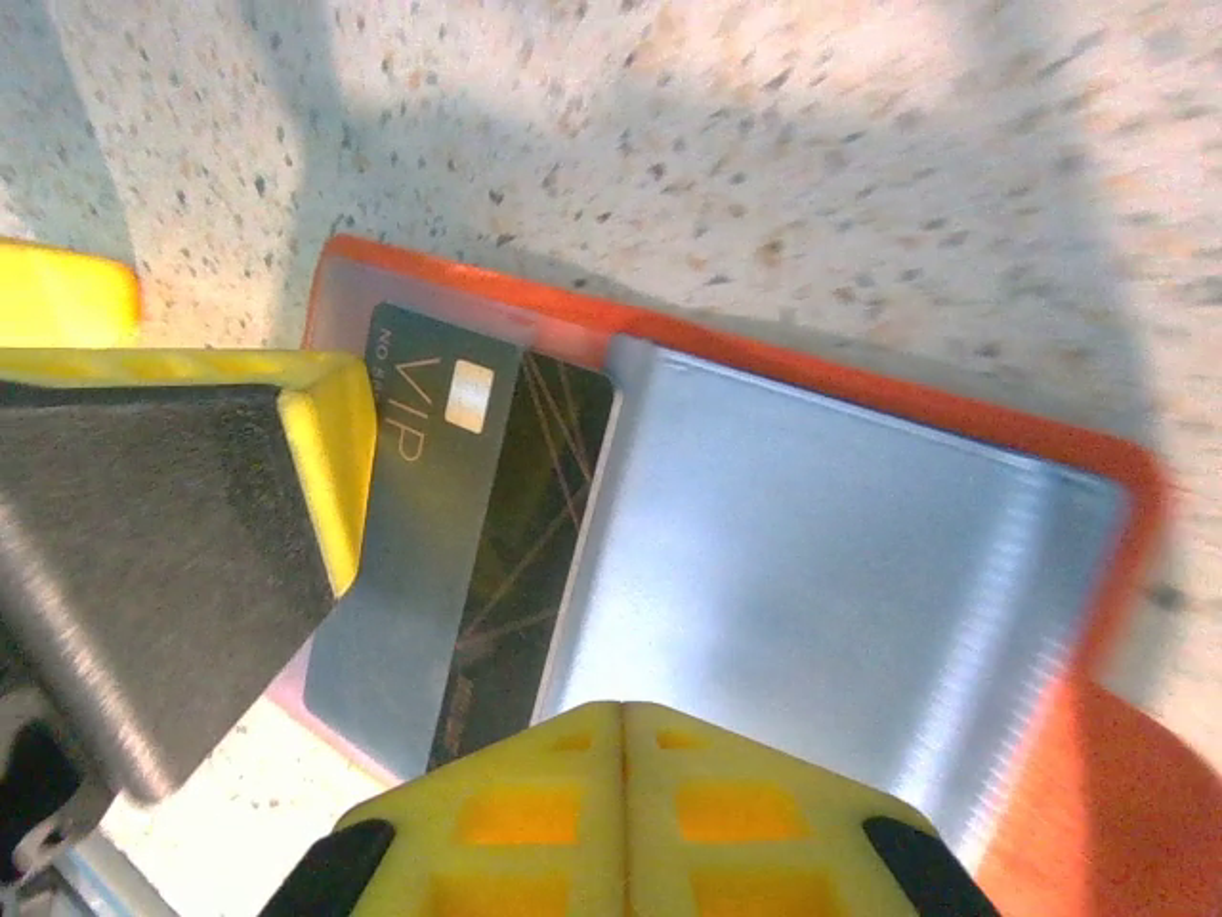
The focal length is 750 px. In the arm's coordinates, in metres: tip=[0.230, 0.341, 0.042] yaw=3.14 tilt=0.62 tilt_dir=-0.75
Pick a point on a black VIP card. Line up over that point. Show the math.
Black VIP card: pixel (499, 554)
Going straight down, the gripper lands at: (707, 675)
Error right in the picture ≈ -0.036 m
Error up in the picture ≈ 0.017 m
Picture right, in the arm's axes = (cos(yaw), sin(yaw)) = (cos(3.14), sin(3.14)) = (-1.000, 0.002)
Picture up, in the arm's axes = (-sin(yaw), cos(yaw)) = (-0.002, -1.000)
Move = error right × picture right + error up × picture up = -0.036 × (-1.000, 0.002) + 0.017 × (-0.002, -1.000) = (0.036, -0.017) m
Target = tip + move = (0.230, 0.341) + (0.036, -0.017) = (0.266, 0.324) m
Length of the move = √(0.036² + (-0.017)²) = 0.040 m
Lined up before the move (within 0.02 m)? 0.040 ≥ 0.02, so no
